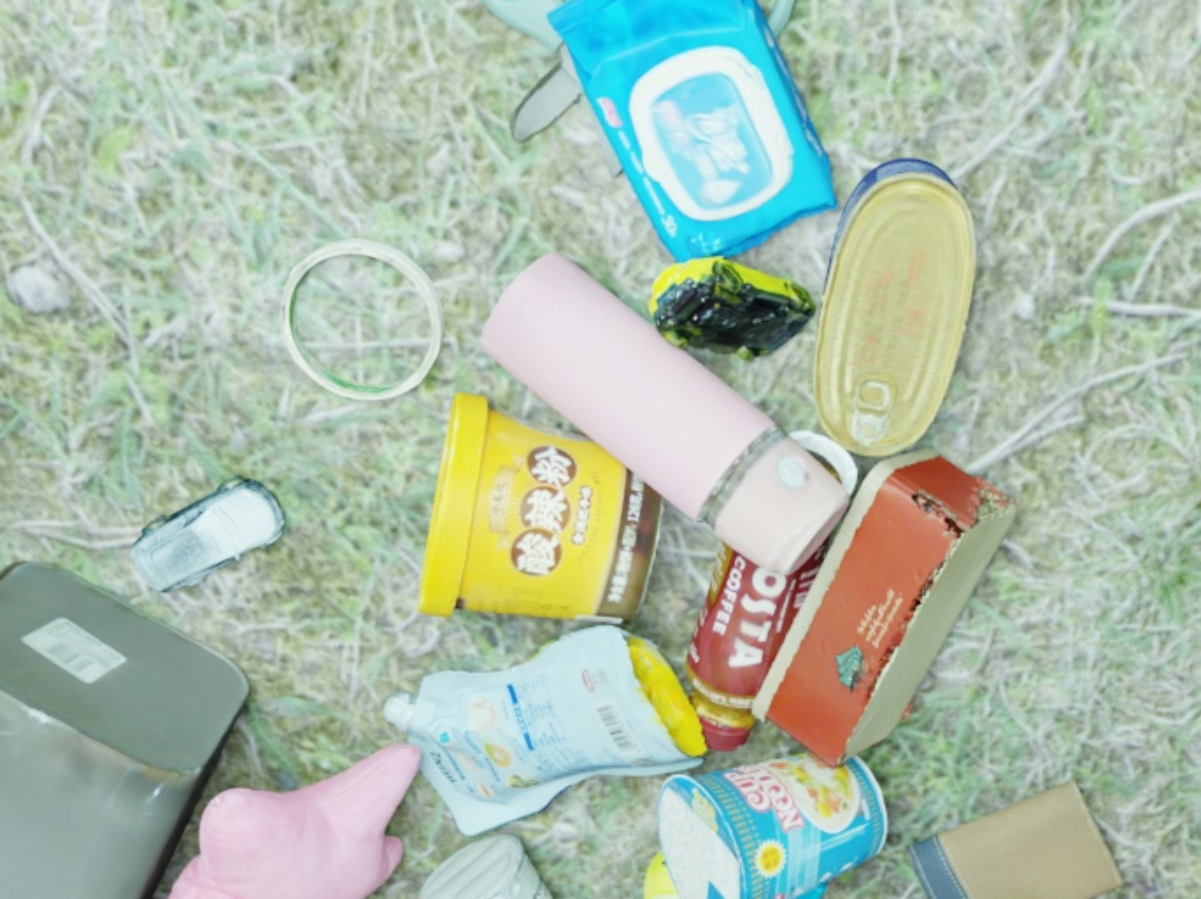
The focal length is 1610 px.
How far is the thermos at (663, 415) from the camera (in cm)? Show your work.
Edges: (504, 290), (821, 541)
Real size across the line of sight ≈ 20.7 cm
Size in pixels = √((821 − 504)² + (541 − 290)²) = 404 px
Depth = focal length × real size / size in pixels = 1610 × 20.7 / 404 = 82.5 cm
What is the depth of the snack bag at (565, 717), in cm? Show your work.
Edges: (422, 766), (681, 685)
Real size across the line of sight ≈ 15.9 cm
Size in pixels = √((681 − 422)² + (766 − 685)²) = 271 px
Depth = focal length × real size / size in pixels = 1610 × 15.9 / 271 = 94.5 cm
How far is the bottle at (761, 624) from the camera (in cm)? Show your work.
Edges: (828, 528), (736, 747)
Real size across the line of sight ≈ 13.4 cm
Size in pixels = √((828 − 736)² + (747 − 528)²) = 238 px
Depth = focal length × real size / size in pixels = 1610 × 13.4 / 238 = 90.6 cm
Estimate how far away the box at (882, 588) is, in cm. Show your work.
Edges: (957, 466), (803, 746)
Real size across the line of sight ≈ 17.5 cm
Size in pixels = √((957 − 803)² + (746 − 466)²) = 320 px
Depth = focal length × real size / size in pixels = 1610 × 17.5 / 320 = 88.0 cm
